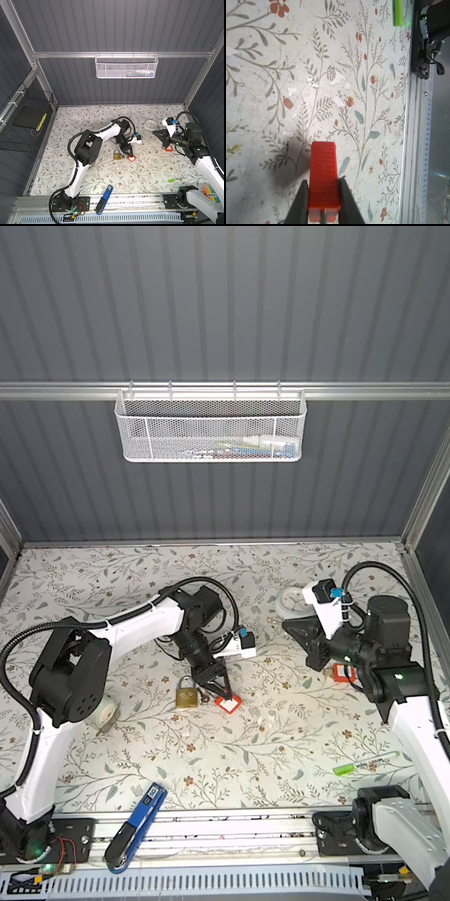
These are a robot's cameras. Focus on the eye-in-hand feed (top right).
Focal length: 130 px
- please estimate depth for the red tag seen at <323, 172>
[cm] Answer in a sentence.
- The red tag seen at <323, 172> appears at a camera distance of 9.2 centimeters.
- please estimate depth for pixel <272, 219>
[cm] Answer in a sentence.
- Pixel <272, 219> appears at a camera distance of 10.9 centimeters.
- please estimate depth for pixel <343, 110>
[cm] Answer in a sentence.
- Pixel <343, 110> appears at a camera distance of 16.3 centimeters.
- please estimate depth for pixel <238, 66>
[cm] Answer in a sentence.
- Pixel <238, 66> appears at a camera distance of 9.1 centimeters.
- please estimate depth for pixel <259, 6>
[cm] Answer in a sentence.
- Pixel <259, 6> appears at a camera distance of 10.0 centimeters.
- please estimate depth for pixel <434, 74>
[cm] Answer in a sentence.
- Pixel <434, 74> appears at a camera distance of 36.8 centimeters.
